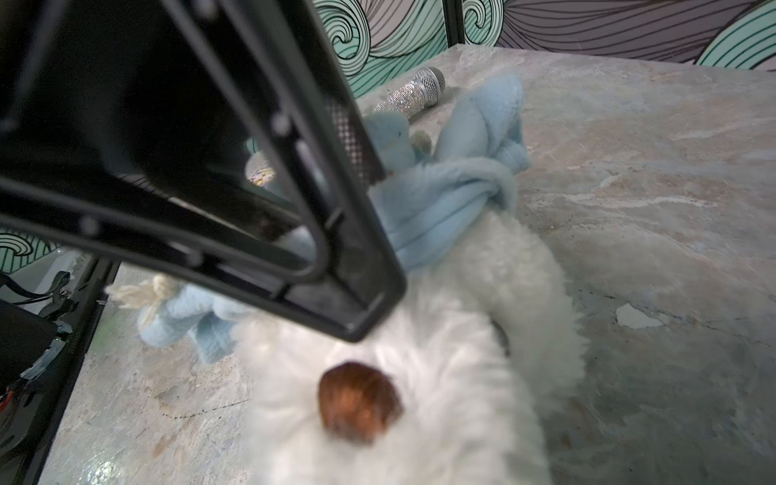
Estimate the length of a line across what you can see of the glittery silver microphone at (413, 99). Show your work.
Real size ≈ 4.0 cm
Edges: (403, 86), (421, 109)
Apparent size = √((421 − 403)² + (109 − 86)²) = 29 px
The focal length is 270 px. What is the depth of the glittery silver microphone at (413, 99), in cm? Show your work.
Depth = focal length × real size ÷ apparent size = 270 × 4.0 ÷ 29 = 37.2 cm
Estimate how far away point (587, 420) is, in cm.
13.7
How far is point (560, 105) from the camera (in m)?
0.332
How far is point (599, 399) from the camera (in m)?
0.141
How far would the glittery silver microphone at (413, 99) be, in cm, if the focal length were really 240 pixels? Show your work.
Depth = focal length × real size ÷ apparent size = 240 × 4.0 ÷ 29 = 33.1 cm
